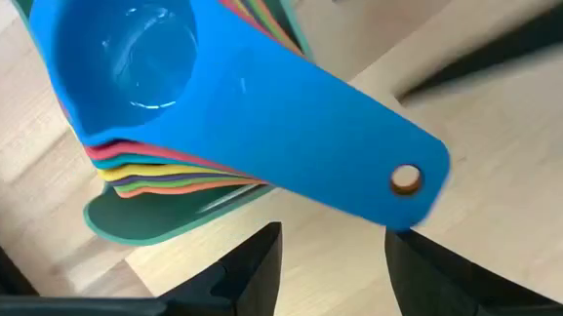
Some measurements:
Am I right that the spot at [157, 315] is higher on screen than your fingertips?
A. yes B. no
B.
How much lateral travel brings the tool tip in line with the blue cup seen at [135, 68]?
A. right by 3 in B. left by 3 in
B.
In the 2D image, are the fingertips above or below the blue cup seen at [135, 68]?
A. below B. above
A.
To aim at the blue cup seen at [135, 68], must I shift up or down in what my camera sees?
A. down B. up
B.
